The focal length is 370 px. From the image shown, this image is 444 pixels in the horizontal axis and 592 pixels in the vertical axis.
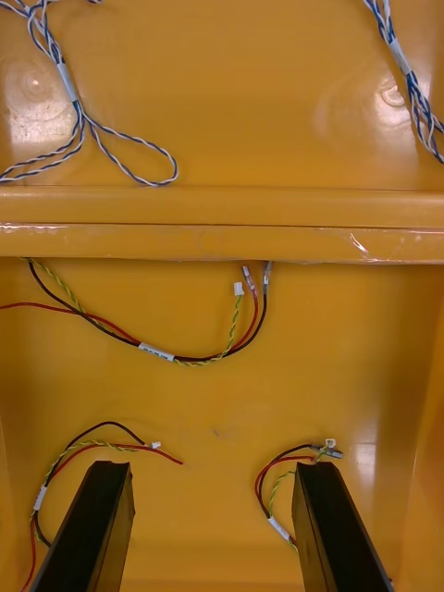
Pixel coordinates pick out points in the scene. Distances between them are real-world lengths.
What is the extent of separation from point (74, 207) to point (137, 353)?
114mm

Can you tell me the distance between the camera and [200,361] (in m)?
0.242

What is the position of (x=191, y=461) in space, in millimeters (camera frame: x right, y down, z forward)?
(-17, 120, 264)

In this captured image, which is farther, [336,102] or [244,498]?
[244,498]

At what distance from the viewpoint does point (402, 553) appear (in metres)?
0.282

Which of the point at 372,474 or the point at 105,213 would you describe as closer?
the point at 105,213

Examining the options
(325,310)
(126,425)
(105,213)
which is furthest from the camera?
(126,425)

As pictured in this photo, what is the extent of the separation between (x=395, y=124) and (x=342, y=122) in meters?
0.031

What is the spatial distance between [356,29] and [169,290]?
0.183 meters

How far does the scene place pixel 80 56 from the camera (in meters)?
0.203

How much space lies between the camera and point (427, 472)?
253 millimetres

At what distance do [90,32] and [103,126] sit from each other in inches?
1.91

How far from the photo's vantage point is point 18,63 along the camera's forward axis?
0.669 feet

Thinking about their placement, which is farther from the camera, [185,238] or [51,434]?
[51,434]

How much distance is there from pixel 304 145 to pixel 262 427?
0.615 feet

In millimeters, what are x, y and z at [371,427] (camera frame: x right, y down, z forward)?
(111, 94, 257)

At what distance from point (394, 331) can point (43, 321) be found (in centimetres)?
23.2

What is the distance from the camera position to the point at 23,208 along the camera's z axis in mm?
163

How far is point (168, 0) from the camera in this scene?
19.6 cm

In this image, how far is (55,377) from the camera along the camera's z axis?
25.0 cm

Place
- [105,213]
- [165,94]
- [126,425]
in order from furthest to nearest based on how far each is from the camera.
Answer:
1. [126,425]
2. [165,94]
3. [105,213]

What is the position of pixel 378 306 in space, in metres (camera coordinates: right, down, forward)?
(0.107, 0.007, 0.236)

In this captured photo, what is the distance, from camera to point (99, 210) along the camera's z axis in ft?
0.532
